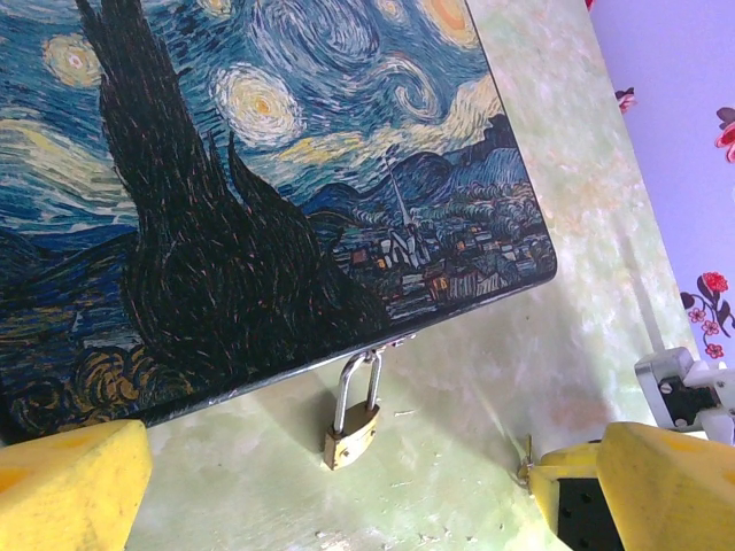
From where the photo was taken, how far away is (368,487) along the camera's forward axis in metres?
0.24

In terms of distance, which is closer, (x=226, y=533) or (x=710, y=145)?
(x=226, y=533)

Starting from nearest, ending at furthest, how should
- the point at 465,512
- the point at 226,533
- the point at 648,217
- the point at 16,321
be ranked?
the point at 16,321 → the point at 226,533 → the point at 465,512 → the point at 648,217

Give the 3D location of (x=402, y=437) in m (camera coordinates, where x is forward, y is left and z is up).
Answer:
(0.262, -0.020, -0.095)

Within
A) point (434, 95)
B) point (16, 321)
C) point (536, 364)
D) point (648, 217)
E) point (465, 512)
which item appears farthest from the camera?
point (648, 217)

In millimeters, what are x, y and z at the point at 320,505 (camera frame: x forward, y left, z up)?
(222, 23, -114)

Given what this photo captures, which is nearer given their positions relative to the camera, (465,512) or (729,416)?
(729,416)

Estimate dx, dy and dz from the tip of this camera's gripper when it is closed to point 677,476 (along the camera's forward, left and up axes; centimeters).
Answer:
(-2.2, -5.0, -0.3)

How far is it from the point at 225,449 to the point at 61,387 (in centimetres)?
11.1

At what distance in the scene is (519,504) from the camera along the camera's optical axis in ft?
1.00

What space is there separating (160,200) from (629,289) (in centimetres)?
50.0

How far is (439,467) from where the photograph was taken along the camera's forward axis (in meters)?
0.27

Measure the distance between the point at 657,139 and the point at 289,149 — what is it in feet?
2.19

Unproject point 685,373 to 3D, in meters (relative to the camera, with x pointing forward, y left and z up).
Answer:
(0.238, -0.170, -0.053)

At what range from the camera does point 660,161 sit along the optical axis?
638mm

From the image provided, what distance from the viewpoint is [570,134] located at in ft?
1.63

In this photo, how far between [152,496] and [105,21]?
6.78 inches

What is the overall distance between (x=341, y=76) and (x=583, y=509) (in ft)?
0.88

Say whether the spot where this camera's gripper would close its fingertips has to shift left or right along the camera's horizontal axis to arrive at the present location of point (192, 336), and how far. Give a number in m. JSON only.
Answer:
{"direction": "left", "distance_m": 0.050}

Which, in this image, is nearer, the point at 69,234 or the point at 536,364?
the point at 69,234

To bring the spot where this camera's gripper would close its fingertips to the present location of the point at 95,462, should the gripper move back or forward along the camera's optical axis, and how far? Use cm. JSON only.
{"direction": "back", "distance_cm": 2.0}

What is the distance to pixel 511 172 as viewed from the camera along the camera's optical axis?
0.24m

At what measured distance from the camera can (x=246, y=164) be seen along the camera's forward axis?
0.15 metres

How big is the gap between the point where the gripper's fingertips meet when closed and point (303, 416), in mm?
144

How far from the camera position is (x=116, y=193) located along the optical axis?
0.12 metres

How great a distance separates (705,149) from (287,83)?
65.3cm

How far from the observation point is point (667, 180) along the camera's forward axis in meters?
0.63
